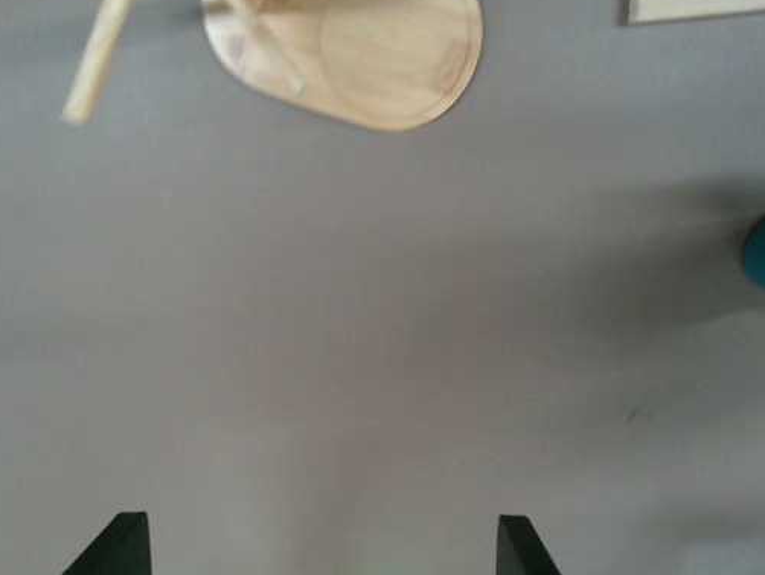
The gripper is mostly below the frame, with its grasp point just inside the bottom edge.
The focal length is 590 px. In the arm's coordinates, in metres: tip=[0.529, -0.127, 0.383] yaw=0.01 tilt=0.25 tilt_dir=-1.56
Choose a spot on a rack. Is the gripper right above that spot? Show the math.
Rack: at (372, 29)
Where the gripper would land: (347, 252)
Offset right in the picture ≈ 0.025 m
Offset up in the picture ≈ 0.180 m
Picture right, in the arm's axes = (cos(yaw), sin(yaw)) = (cos(0.01), sin(0.01)) = (1.000, 0.010)
Picture up, in the arm's axes = (-sin(yaw), cos(yaw)) = (-0.010, 1.000)
Move = offset right * picture right + offset up * picture up = 0.025 * (1.000, 0.010) + 0.180 * (-0.010, 1.000) = (0.023, 0.180) m
New position = tip + move = (0.529, -0.127) + (0.023, 0.180) = (0.552, 0.053) m
Distance to move = sqrt(0.023^2 + 0.180^2) = 0.181 m
Lined up (within 0.02 m)? 0.181 >= 0.02, so no
